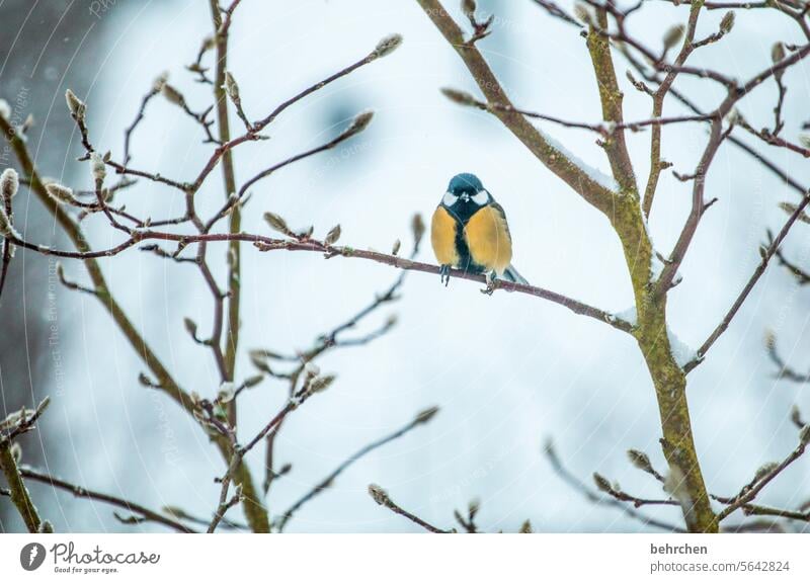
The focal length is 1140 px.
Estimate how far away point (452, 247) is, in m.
0.897
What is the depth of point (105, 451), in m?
0.935
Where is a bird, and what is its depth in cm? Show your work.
Location: (472, 233)
Opposite edges: (451, 179), (493, 288)
Size in pixels = √((493 − 451)² + (288 − 179)²) = 117 px
Actual size ≈ 9.2 cm
Distance from the camera = focal length × actual size ÷ size in pixels = 1140 × 9.2 ÷ 117 = 89.6 cm
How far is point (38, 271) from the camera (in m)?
0.936
